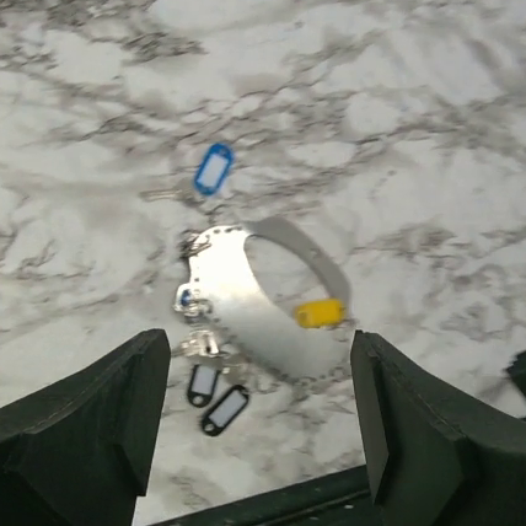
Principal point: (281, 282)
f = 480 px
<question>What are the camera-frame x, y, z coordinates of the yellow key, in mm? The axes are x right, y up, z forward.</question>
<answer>(38, -27, 427)</answer>
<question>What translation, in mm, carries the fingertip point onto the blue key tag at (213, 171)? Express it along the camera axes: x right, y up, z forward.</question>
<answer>(-51, 112, 256)</answer>
